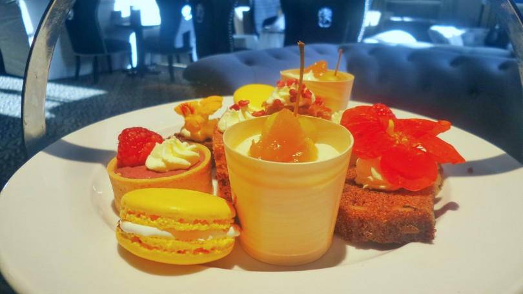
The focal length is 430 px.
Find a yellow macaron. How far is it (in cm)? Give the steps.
Pixel: (177, 225)
Edges: (120, 220), (239, 232)
Size in the image = √((239 - 120)² + (232 - 220)²) = 120 px
True size ≈ 4.4 cm
Distance from the camera = focal length · true size / size in the image = 430 · 4.4 / 120 = 15.8 cm
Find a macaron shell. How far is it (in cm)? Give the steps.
Pixel: (172, 249)
Edges: (119, 243), (230, 252)
Size in the image = √((230 - 119)² + (252 - 243)²) = 111 px
True size ≈ 4.0 cm
Distance from the camera = focal length · true size / size in the image = 430 · 4.0 / 111 = 15.5 cm
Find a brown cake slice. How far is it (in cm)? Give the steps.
Pixel: (385, 213)
Edges: (338, 213), (433, 215)
Size in the image = √((433 - 338)² + (215 - 213)²) = 95 px
True size ≈ 4.1 cm
Distance from the camera = focal length · true size / size in the image = 430 · 4.1 / 95 = 18.6 cm
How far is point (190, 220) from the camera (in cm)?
15.8
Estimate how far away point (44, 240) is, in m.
0.160
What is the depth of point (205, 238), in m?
0.161
